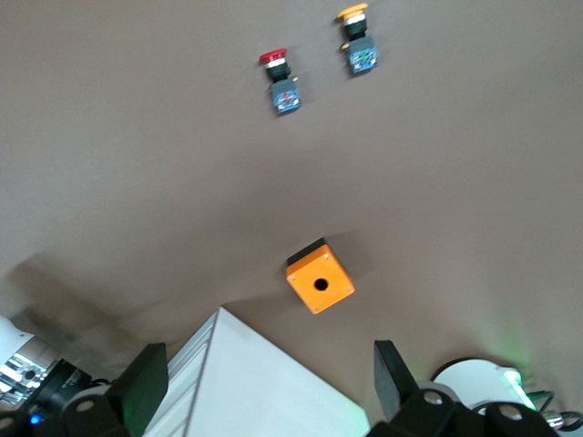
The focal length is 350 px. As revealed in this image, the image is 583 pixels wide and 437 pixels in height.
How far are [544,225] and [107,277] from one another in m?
0.713

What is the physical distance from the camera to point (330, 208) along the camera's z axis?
54.5 centimetres

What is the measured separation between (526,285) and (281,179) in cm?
45.6

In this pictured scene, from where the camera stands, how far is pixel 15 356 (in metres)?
0.489

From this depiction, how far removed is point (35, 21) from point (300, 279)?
48.9 cm

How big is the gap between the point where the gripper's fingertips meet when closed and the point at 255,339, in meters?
0.449

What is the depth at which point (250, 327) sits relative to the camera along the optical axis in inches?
23.94

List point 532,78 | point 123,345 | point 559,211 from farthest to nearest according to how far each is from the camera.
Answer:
1. point 123,345
2. point 559,211
3. point 532,78

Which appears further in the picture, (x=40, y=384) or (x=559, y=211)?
(x=559, y=211)

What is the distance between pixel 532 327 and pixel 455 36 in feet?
1.679

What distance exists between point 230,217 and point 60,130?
270mm

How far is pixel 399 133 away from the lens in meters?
0.511

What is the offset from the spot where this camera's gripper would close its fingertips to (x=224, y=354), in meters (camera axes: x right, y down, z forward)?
(-0.087, 0.130, 0.331)

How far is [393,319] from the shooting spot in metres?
0.613

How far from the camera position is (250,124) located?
1.647 feet

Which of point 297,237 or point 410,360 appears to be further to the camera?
point 410,360

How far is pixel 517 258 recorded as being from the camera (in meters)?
0.581

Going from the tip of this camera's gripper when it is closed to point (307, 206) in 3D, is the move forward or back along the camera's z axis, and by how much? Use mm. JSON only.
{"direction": "forward", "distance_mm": 379}

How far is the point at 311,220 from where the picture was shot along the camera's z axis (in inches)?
21.68

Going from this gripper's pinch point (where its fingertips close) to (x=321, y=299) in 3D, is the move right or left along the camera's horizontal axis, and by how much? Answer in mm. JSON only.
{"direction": "right", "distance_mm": 52}

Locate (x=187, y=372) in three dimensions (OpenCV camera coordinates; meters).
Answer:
(-0.151, 0.217, 0.497)

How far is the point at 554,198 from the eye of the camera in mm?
549

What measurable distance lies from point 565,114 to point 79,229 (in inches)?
29.49

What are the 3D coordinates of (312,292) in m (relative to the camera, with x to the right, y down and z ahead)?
(0.028, 0.108, 0.522)

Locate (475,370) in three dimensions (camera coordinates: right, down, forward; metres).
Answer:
(0.325, 0.269, 0.626)

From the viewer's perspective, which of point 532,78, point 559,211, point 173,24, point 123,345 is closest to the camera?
point 173,24

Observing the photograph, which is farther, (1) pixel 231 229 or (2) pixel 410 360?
(2) pixel 410 360
